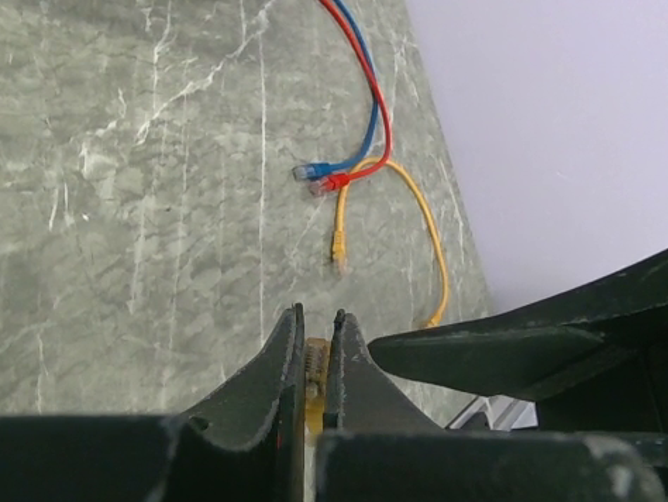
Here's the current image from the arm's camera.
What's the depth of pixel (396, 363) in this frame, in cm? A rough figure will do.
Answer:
The camera is 18 cm from pixel (396, 363).
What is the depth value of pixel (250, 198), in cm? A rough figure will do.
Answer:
Roughly 43 cm.
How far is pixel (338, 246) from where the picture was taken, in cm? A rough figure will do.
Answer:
I'd estimate 50 cm.
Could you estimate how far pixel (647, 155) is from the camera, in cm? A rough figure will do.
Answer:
I'd estimate 68 cm.
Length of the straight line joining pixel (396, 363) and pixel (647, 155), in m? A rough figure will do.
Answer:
Around 0.64 m.
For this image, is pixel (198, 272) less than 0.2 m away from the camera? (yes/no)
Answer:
No
